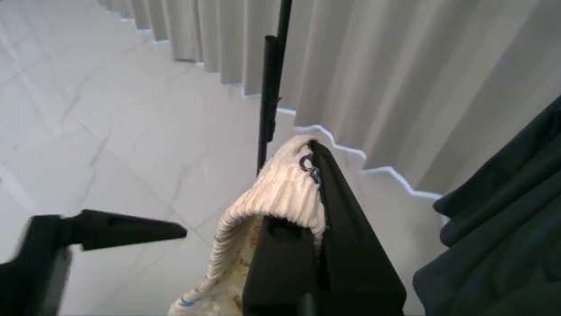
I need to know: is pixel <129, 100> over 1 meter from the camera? yes
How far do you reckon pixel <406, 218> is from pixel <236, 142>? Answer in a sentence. The vector from pixel <406, 218> to pixel <236, 142> has a length of 0.84 meters.
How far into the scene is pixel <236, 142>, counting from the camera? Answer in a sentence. The distance between the camera and pixel <236, 142> comes out to 1.44 meters.
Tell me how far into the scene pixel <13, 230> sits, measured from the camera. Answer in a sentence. The distance between the lens and pixel <13, 230> is 1.00 meters.
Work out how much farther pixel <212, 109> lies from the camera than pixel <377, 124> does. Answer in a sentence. Pixel <212, 109> sits deeper in the scene than pixel <377, 124>, by 0.30 meters.
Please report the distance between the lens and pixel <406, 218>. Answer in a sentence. From where the picture was taken, pixel <406, 218> is about 1.24 meters away.
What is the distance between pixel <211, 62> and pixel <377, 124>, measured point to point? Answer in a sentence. Pixel <211, 62> and pixel <377, 124> sit about 1.07 meters from each other.
